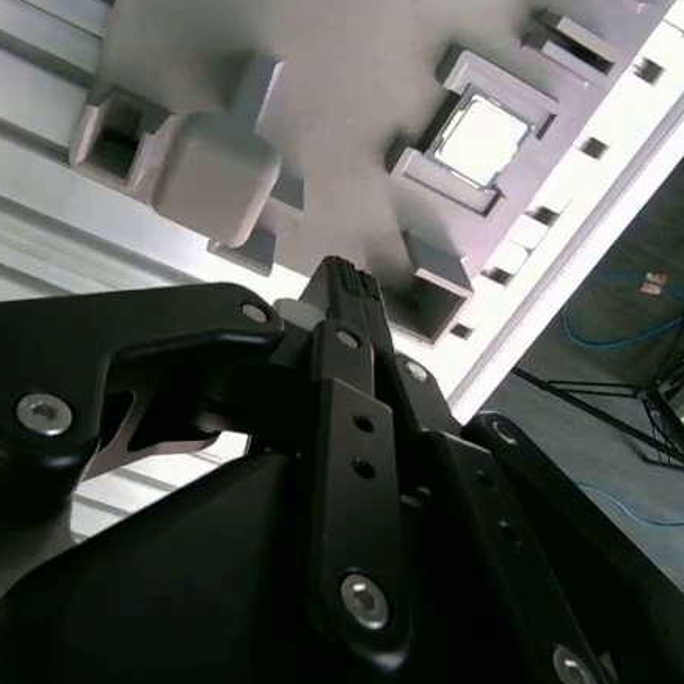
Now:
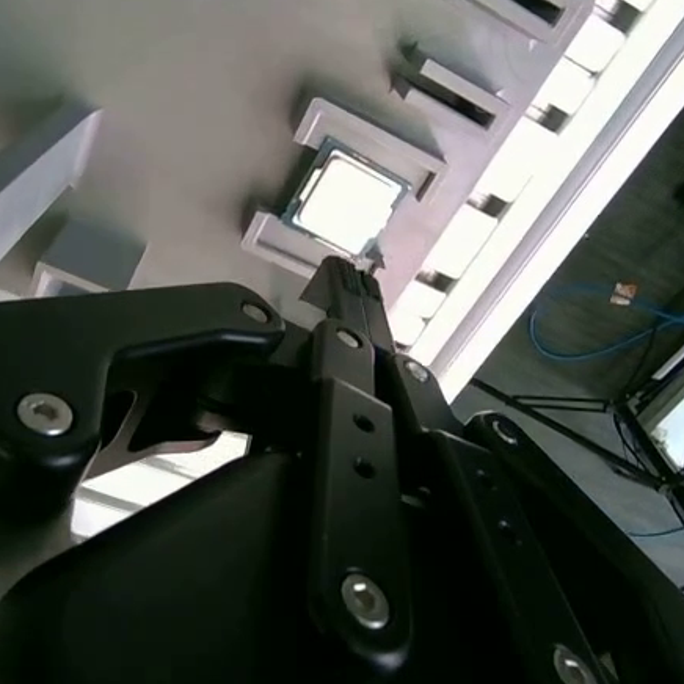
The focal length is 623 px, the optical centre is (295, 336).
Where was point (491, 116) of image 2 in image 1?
[609, 64]
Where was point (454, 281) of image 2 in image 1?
[555, 216]
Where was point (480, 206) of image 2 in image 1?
[583, 148]
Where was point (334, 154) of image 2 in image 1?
[475, 98]
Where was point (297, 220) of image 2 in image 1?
[438, 155]
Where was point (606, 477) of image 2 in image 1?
[634, 465]
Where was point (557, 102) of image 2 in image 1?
[655, 58]
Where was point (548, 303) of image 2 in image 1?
[580, 292]
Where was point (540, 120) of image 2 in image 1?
[639, 74]
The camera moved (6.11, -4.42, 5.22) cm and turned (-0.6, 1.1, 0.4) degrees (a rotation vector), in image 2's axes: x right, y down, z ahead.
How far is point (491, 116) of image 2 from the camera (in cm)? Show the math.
Match in image 1: (609, 64)
Lens distortion: small
Without the rotation = (609, 64) rotated by (0.6, -1.1, -0.4) degrees = (594, 57)
Shift in x = 594 - 491 = 103 px
Pixels from centre = 594 - 295 = 299 px
Depth = (focal length · move right - pixels from centre · move ahead) / shift = (623 · 6.11 - 299 · 5.22) / 103 = (3806.53 - 1560.78) / 103 = 2245.75 / 103 = 21.8 cm
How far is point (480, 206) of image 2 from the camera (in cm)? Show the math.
Match in image 1: (583, 148)
Lens distortion: small
Without the rotation = (583, 148) rotated by (0.6, -1.1, -0.4) degrees = (568, 141)
Shift in x = 568 - 480 = 88 px
Pixels from centre = 568 - 295 = 273 px
Depth = (focal length · move right - pixels from centre · move ahead) / shift = (623 · 6.11 - 273 · 5.22) / 88 = (3806.53 - 1425.06) / 88 = 2381.47 / 88 = 27.1 cm
